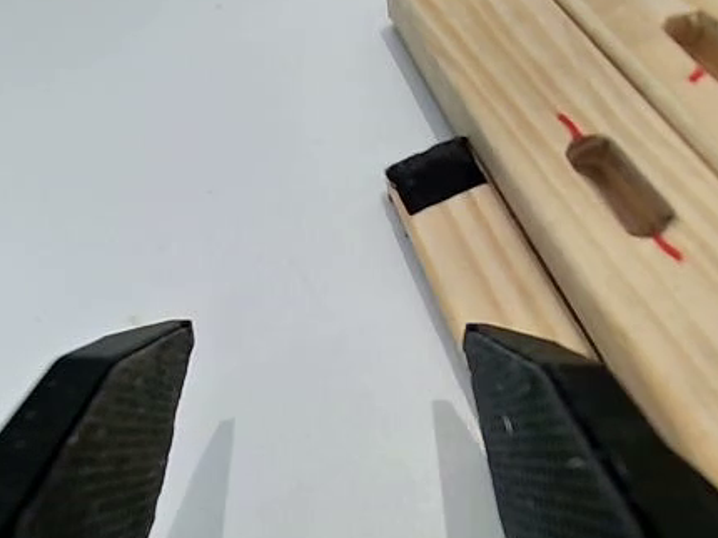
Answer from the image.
- How far does the short crossbar @ [493, 268] lie from the point of view of this shot (inches)? Leave out the unit.
= 4.9
- I want to know how far pixel [181, 532] is from the camera. Give it in inches. Leave out the unit.
= 4.8
- Can you estimate how far the short crossbar @ [493, 268] is from pixel [601, 329] (inches)? Leave out the unit.
= 1.1
- What is the direct line distance between pixel [495, 274] and pixel [583, 5] (inches)? Leave out the unit.
= 3.2
- How much further away from here is pixel [241, 223] than pixel [246, 510] (inches)? Leave out the unit.
= 2.0
- Now determine: pixel [583, 5] or pixel [495, 274], which is farther from the camera?
= pixel [583, 5]
- Which would the camera see as farther away: pixel [241, 166] or pixel [601, 329]?
= pixel [241, 166]
